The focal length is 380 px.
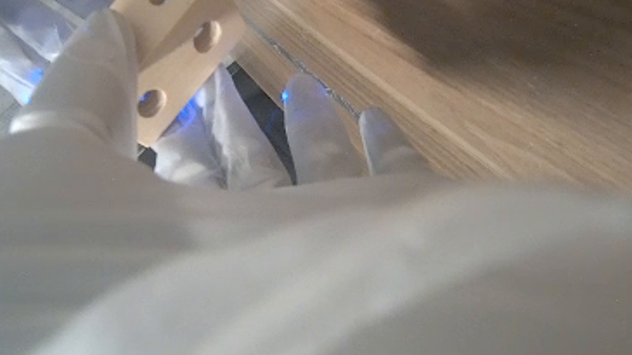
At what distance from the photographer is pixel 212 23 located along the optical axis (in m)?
0.13

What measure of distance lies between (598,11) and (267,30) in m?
0.35

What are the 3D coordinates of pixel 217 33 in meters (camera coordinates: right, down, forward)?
(-0.037, -0.049, 0.136)

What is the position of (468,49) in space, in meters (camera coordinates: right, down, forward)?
(0.066, -0.053, 0.182)

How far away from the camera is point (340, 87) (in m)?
0.36

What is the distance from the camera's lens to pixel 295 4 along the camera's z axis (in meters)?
0.31

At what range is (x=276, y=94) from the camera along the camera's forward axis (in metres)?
0.67

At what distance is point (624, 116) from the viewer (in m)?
0.14

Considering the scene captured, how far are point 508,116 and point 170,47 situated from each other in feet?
0.51

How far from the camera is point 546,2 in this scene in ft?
0.44

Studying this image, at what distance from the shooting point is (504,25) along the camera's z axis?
15.5 cm

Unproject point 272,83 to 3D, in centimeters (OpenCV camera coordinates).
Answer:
(-7.4, -14.1, 62.3)

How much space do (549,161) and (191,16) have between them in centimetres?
16.7

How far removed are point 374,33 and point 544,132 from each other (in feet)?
0.35

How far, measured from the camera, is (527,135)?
0.19 meters

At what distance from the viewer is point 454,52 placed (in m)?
0.19
